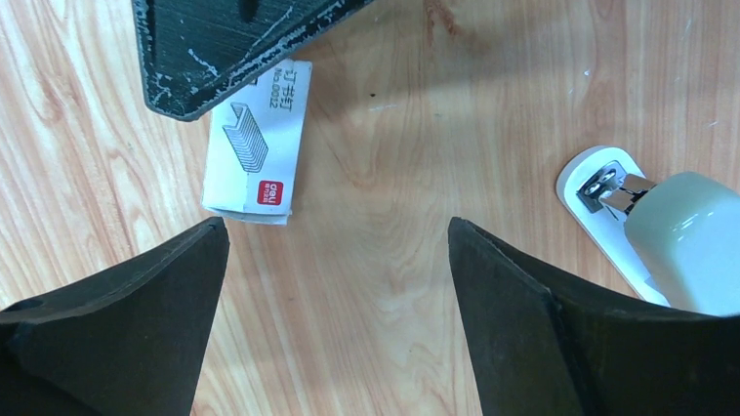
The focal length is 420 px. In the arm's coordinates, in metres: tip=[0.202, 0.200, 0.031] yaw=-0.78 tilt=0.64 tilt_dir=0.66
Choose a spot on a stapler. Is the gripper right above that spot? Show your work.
Stapler: pixel (671, 241)
Going straight down, the gripper lands at: (319, 212)
Offset right in the image ≈ 0.100 m
Offset up in the image ≈ 0.006 m, ignoring height (the point only appears below the landing spot because of the viewpoint)
Image right, in the arm's axes = (cos(yaw), sin(yaw)) = (cos(-0.78), sin(-0.78)) = (0.711, -0.703)
Image up, in the arm's axes = (-sin(yaw), cos(yaw)) = (0.703, 0.711)
Move = offset right × image right + offset up × image up = 0.100 × (0.711, -0.703) + 0.006 × (0.703, 0.711) = (0.075, -0.066) m
Goal = tip + move = (0.202, 0.200) + (0.075, -0.066) = (0.277, 0.134) m
Length of the move = √(0.075² + (-0.066)²) = 0.100 m
Lined up (within 0.02 m)? 0.100 ≥ 0.02, so no
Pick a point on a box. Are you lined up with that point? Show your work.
Box: pixel (256, 147)
Going straight down, the gripper lands at: (319, 212)
Offset right in the image ≈ -0.021 m
Offset up in the image ≈ 0.030 m
Image right, in the arm's axes = (cos(yaw), sin(yaw)) = (cos(-0.78), sin(-0.78)) = (0.711, -0.703)
Image up, in the arm's axes = (-sin(yaw), cos(yaw)) = (0.703, 0.711)
Move = offset right × image right + offset up × image up = -0.021 × (0.711, -0.703) + 0.030 × (0.703, 0.711) = (0.006, 0.036) m
Goal = tip + move = (0.202, 0.200) + (0.006, 0.036) = (0.208, 0.236) m
Length of the move = √(0.006² + 0.036²) = 0.036 m
Lined up (within 0.02 m)? 0.036 ≥ 0.02, so no
